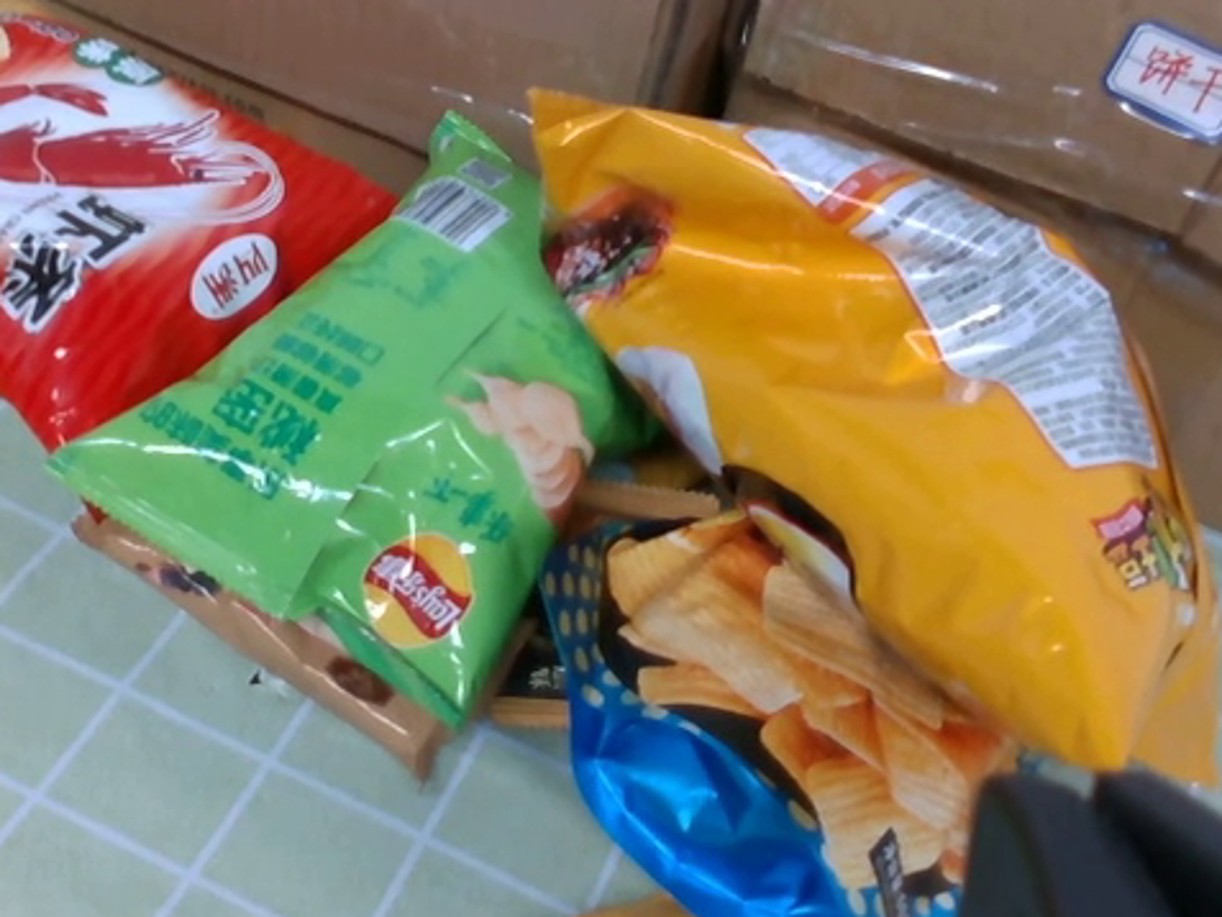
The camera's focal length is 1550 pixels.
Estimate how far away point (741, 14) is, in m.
0.51
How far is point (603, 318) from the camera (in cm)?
41.7
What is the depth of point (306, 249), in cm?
48.7
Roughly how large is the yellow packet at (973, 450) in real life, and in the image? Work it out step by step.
Physical size ≈ 21.9 cm
Opposite edges: (666, 115), (1215, 714)
Size in the image = √((1215 − 666)² + (714 − 115)²) = 813 px
